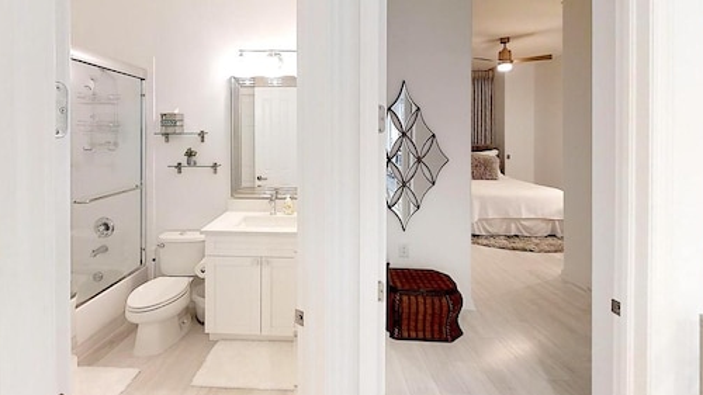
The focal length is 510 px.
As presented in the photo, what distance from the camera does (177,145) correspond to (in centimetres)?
376

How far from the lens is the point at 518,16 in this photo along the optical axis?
6341 mm

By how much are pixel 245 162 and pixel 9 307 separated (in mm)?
3115

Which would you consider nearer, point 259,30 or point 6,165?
point 6,165

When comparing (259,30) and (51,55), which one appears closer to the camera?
(51,55)

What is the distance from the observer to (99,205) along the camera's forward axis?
3213 millimetres

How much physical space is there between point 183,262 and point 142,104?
1198mm

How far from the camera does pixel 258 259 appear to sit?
3187mm

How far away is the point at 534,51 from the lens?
8586 mm

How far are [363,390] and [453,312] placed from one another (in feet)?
7.11

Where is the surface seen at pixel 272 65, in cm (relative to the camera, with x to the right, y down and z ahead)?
(-59, -97, 381)

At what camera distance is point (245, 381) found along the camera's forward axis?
9.07 ft

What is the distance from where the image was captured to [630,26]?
159 cm

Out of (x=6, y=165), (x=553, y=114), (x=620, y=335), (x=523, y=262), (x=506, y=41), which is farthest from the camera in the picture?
(x=553, y=114)

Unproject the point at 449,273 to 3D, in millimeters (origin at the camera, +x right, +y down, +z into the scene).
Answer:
(766, 605, 4113)

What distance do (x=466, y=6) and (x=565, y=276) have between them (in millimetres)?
2651

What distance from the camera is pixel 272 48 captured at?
12.5 feet

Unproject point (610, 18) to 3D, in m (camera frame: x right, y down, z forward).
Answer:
(0.93, -0.64, 1.97)

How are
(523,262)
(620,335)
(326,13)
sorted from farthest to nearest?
(523,262)
(620,335)
(326,13)

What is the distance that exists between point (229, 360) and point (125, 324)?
3.20 feet

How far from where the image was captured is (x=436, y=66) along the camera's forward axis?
4.10m

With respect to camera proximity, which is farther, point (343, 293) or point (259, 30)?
point (259, 30)

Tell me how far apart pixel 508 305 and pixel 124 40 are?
3.63m
